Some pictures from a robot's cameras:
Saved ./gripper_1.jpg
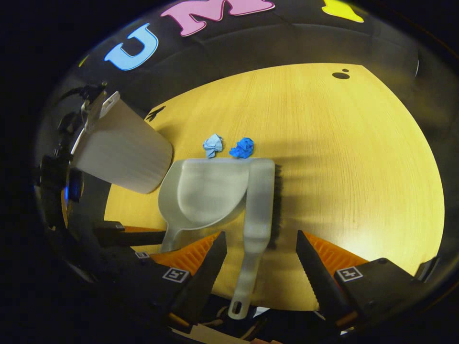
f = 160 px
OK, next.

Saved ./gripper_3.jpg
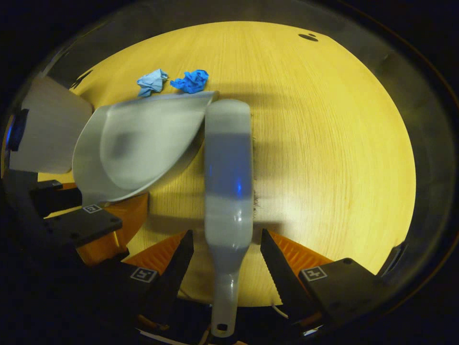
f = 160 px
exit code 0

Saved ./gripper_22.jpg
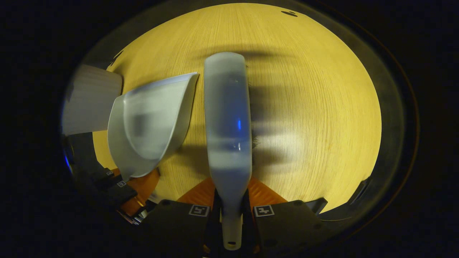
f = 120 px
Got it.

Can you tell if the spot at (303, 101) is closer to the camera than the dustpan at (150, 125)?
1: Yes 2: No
1

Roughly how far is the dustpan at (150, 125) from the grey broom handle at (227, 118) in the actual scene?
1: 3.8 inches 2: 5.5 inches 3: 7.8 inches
2

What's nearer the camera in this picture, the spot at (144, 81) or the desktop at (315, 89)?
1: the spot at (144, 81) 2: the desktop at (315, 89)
2

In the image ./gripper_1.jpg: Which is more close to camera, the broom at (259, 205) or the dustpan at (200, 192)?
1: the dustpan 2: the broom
2

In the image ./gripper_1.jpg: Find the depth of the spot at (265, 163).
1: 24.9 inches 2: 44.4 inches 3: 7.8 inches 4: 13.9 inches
3

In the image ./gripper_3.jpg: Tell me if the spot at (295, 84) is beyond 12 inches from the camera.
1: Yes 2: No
2

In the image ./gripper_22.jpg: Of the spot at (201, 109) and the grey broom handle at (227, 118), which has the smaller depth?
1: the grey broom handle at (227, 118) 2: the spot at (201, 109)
1

